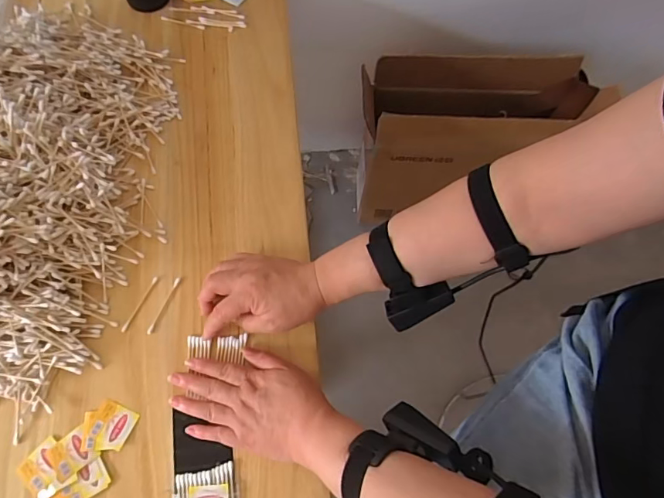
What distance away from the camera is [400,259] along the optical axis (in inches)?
17.78

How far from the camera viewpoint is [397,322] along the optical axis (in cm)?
49.2

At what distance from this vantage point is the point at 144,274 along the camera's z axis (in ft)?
1.734

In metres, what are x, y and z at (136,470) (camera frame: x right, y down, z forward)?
(-0.199, 0.225, 0.455)

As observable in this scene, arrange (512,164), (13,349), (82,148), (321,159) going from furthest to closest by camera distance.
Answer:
(321,159) > (82,148) > (13,349) > (512,164)

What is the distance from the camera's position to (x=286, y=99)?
0.633 m

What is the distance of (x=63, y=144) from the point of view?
50.5cm

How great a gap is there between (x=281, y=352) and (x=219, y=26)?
489mm

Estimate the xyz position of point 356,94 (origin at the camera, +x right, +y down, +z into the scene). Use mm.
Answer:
(54, -345, 1035)

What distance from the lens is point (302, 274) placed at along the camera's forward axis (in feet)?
1.591

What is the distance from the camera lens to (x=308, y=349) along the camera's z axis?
1.680 feet

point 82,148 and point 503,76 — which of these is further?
point 503,76

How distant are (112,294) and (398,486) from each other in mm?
372

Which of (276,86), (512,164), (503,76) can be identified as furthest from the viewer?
(503,76)

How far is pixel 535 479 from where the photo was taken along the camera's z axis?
412 mm

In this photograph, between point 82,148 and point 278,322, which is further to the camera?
point 82,148

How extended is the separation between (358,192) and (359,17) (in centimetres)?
39.2

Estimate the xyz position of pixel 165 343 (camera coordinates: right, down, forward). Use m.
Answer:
(-0.186, 0.106, 0.503)

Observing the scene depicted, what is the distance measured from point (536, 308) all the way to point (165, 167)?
88.8 cm

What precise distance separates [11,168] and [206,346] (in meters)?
0.290

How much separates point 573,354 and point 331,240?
0.697m

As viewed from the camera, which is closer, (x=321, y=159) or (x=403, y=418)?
(x=403, y=418)

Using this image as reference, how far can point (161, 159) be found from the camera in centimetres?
58.6
